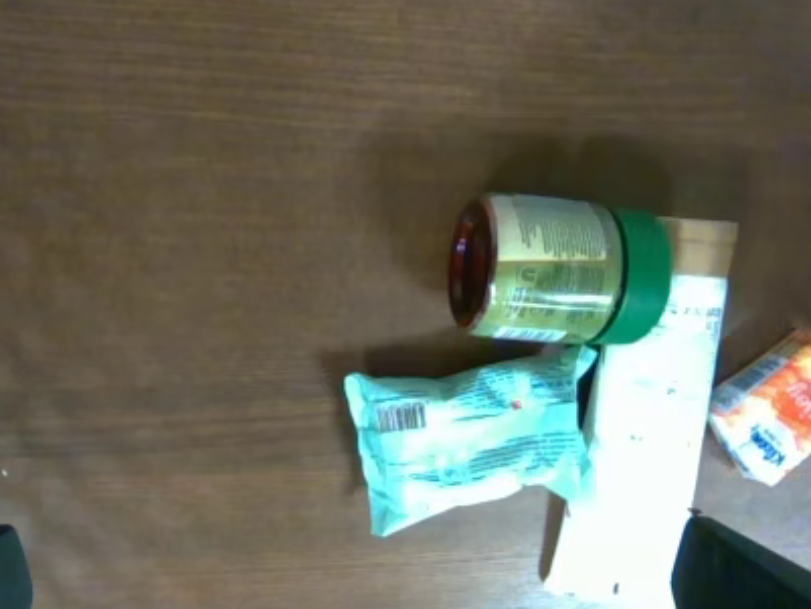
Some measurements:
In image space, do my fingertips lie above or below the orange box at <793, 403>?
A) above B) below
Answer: B)
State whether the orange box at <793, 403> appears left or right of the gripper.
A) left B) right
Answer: B)
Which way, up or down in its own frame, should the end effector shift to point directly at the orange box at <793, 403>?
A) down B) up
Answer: A)
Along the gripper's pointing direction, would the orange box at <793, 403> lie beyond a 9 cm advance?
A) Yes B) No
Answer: A)
